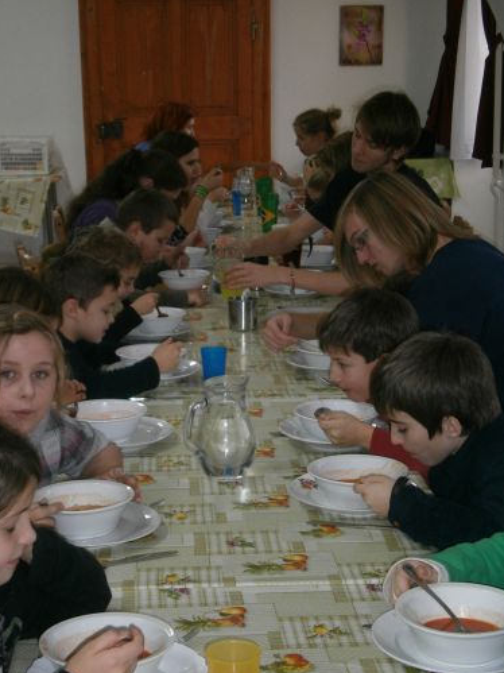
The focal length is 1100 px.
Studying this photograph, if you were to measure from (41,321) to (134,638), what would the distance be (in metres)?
0.94

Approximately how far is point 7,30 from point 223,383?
6.51 metres

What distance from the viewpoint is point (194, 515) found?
1915mm

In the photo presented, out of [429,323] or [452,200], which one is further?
[452,200]

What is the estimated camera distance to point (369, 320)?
2383 mm

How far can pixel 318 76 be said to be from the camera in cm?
810

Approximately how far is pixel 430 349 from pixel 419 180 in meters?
1.80

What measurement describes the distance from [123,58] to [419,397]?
669 centimetres

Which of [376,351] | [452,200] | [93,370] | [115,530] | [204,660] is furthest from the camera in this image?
[452,200]

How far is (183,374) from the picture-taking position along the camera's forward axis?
2.89 meters

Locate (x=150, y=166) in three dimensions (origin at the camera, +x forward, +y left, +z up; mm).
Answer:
(4680, 433, 722)

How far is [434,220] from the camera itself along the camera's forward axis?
8.83 feet

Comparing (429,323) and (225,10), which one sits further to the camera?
(225,10)

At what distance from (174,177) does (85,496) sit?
294 centimetres

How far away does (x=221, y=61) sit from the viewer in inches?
320

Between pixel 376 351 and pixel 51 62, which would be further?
pixel 51 62

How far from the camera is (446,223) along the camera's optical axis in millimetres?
2707

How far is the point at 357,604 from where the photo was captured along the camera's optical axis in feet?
5.13

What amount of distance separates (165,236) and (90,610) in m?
2.57

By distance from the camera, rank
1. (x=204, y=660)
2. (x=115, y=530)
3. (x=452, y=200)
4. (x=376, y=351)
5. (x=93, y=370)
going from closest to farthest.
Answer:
(x=204, y=660) < (x=115, y=530) < (x=376, y=351) < (x=93, y=370) < (x=452, y=200)

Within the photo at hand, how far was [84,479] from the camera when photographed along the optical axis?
204 cm

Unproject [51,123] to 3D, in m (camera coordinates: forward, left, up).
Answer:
(8.13, 1.48, 1.58)

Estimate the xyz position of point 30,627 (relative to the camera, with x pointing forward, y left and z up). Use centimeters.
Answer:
(153, 31, -41)
